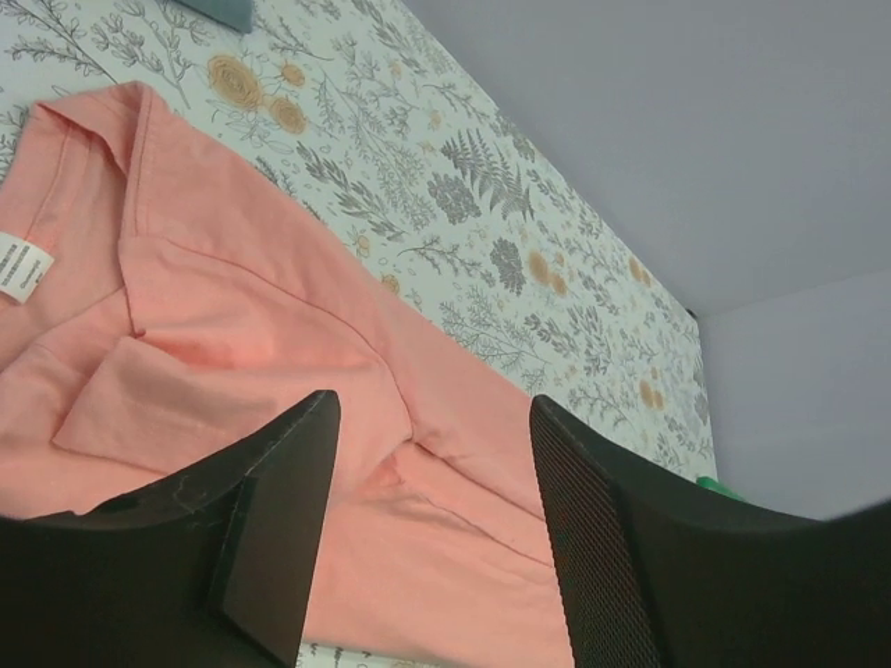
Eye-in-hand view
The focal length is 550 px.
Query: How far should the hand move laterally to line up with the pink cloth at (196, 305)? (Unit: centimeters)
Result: Left by 12.7 centimeters
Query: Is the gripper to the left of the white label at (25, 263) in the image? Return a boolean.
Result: False
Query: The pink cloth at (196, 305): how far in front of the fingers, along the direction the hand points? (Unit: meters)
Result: About 0.118 meters
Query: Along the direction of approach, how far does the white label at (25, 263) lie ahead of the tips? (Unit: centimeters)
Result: About 9.6 centimeters
